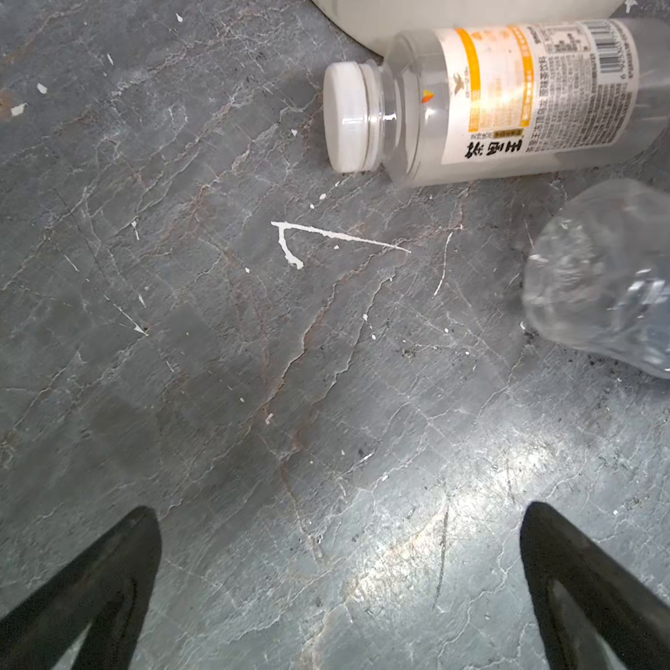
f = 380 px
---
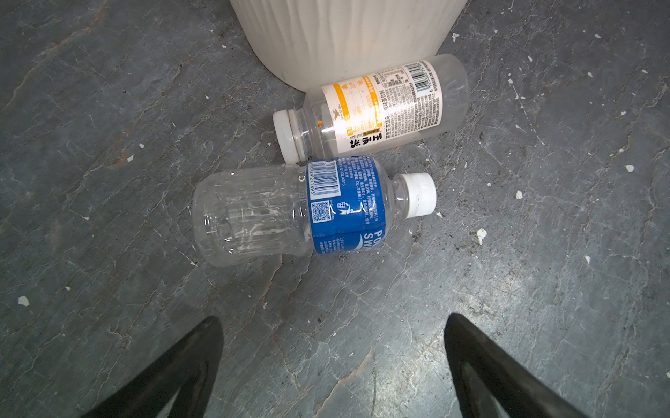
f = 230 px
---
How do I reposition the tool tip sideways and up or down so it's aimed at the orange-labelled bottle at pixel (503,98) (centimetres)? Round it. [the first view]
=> 6cm to the right, 9cm up
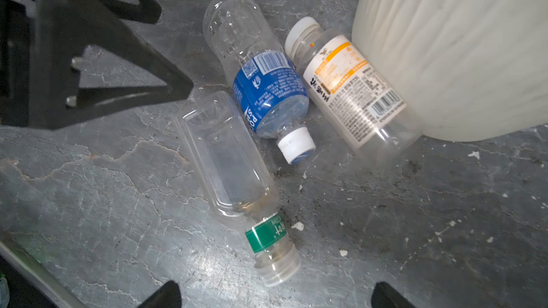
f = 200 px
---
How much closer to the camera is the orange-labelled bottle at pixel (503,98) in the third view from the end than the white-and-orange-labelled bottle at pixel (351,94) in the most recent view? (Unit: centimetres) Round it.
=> 3cm
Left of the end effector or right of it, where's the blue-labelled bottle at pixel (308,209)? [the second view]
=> left
